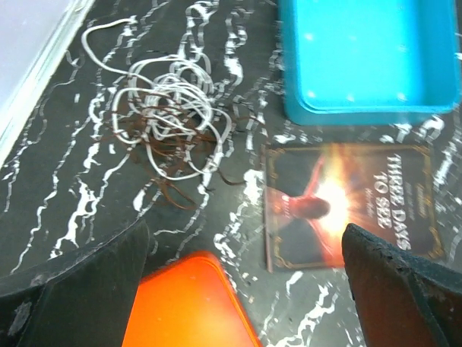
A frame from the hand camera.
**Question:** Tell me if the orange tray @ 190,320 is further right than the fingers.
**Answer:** no

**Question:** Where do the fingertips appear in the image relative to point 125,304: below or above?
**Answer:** above

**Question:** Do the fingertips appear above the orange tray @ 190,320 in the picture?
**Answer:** yes

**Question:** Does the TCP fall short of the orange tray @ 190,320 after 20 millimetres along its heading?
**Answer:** yes

